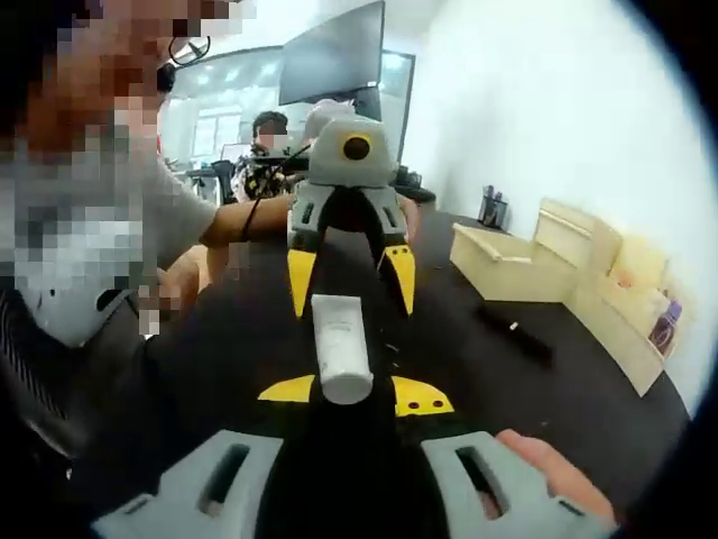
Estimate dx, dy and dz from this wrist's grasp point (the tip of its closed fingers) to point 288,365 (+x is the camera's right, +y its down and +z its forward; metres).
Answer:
(-0.055, 0.006, 0.011)

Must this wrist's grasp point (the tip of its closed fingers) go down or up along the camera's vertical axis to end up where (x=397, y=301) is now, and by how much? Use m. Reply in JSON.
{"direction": "up", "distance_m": 0.032}

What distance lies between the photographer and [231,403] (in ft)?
0.34

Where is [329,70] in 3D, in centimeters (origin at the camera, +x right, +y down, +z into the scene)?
(-9.8, -69.0, 60.5)

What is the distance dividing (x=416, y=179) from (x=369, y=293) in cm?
142.7

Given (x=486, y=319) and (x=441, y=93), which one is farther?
(x=441, y=93)

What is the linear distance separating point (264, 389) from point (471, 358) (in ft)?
0.49

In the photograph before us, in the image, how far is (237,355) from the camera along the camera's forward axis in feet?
0.44

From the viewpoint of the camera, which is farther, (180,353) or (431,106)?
(431,106)

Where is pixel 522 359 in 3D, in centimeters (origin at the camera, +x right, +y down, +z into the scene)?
(14.4, 8.0, 16.0)

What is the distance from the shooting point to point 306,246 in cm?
16.8

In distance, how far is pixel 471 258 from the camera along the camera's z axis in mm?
290

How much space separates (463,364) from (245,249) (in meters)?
0.28

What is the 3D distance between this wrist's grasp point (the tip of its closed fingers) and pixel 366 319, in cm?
6.9

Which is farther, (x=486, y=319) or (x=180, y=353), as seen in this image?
(x=486, y=319)

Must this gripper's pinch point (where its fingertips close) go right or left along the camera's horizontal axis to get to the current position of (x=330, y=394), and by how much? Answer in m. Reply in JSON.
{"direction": "left", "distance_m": 0.025}

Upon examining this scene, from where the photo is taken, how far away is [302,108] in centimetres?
210.6

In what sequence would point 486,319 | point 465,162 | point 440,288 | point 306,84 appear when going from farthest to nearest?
1. point 465,162
2. point 306,84
3. point 440,288
4. point 486,319

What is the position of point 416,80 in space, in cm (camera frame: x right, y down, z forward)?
(60.9, -194.1, 181.5)

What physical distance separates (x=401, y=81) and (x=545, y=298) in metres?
2.71

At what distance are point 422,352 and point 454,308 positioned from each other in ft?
0.28

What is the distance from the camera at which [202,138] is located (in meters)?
2.12

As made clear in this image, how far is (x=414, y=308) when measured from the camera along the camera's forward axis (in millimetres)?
220

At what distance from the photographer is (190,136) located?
2.07 meters

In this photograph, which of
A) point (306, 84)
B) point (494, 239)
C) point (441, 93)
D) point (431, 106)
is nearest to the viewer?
point (494, 239)

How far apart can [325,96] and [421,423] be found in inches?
36.71

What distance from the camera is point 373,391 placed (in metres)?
0.13
